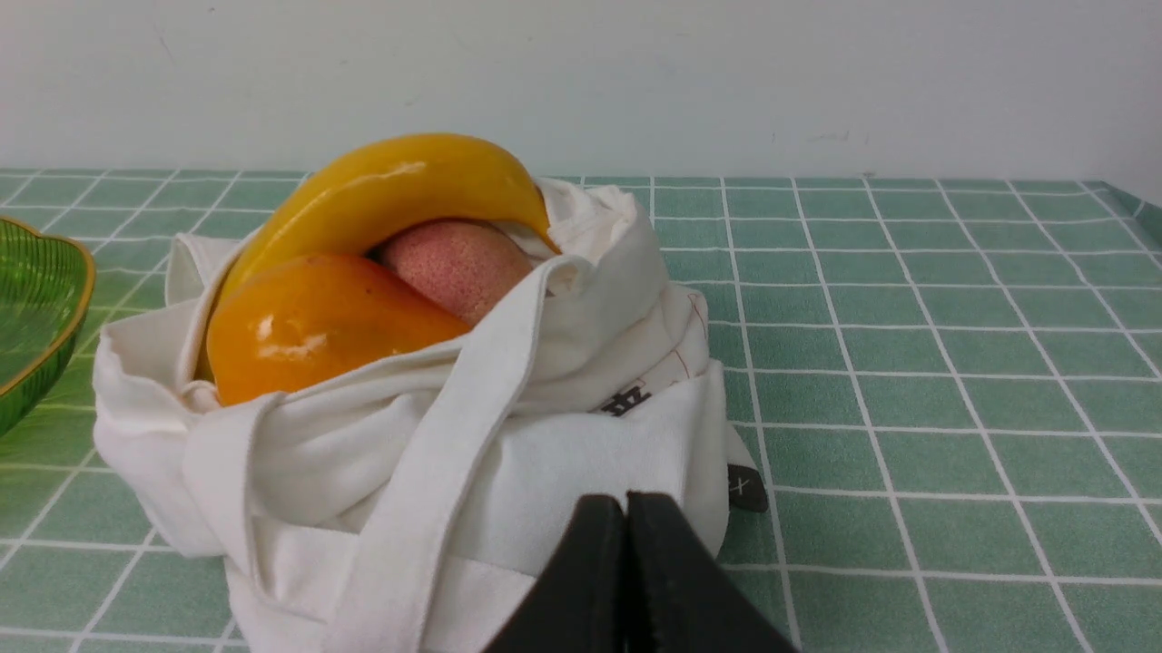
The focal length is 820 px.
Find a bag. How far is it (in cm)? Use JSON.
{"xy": [363, 454], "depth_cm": 25.3}
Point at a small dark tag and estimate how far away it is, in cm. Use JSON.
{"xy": [746, 486], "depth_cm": 32.5}
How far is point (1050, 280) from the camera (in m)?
0.47
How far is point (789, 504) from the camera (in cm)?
33.7
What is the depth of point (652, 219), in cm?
53.7
